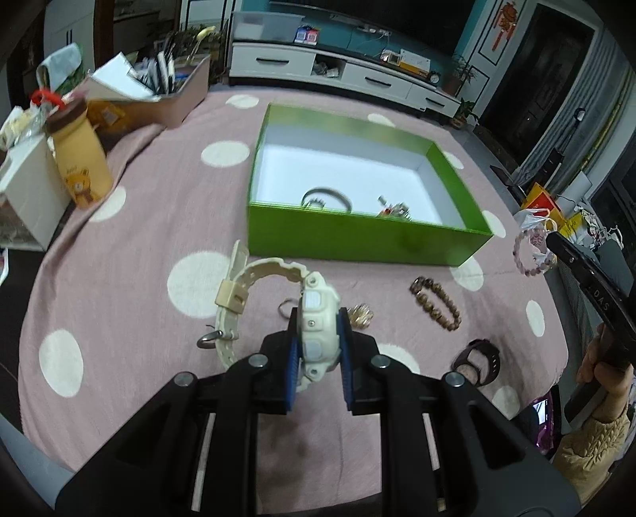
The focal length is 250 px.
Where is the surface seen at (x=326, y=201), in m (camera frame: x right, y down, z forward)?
(0.011, -0.063, 0.300)

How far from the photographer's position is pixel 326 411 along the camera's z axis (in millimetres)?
171

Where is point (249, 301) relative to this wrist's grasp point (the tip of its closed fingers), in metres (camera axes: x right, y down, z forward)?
(-0.061, 0.010, 0.080)

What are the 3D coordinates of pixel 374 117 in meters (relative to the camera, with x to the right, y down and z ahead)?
(0.137, -0.326, 0.517)

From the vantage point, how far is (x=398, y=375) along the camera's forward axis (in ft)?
0.227

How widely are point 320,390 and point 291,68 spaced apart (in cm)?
189.7

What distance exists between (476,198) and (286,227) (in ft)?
1.419

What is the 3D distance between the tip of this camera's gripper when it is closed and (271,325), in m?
0.088

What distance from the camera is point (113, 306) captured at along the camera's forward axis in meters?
0.167

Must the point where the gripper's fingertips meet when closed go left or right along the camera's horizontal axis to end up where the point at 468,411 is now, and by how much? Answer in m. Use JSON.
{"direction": "right", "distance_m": 0.042}

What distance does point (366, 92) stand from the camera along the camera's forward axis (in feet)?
5.351

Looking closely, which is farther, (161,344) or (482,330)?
(482,330)

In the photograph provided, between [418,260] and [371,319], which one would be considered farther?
[418,260]

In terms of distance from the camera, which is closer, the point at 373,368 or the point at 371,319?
the point at 373,368

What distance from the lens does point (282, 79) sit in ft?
4.805

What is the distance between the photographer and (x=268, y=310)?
0.692 feet

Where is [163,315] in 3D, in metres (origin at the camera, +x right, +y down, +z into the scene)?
(-0.137, 0.057, 0.180)

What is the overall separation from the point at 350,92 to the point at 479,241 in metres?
1.897

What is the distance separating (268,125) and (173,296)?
0.261m

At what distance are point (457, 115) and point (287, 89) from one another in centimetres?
176.8

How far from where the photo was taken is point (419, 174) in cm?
39.4

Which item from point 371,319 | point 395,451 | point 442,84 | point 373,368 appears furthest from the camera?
point 442,84

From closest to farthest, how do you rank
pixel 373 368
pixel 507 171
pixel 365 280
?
pixel 373 368
pixel 365 280
pixel 507 171

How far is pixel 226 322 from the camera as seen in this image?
107 millimetres

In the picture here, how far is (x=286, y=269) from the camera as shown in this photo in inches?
4.70

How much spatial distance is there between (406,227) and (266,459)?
0.235 metres

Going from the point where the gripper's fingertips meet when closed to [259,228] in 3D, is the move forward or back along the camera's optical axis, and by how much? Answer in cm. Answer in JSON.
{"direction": "forward", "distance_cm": 7.2}
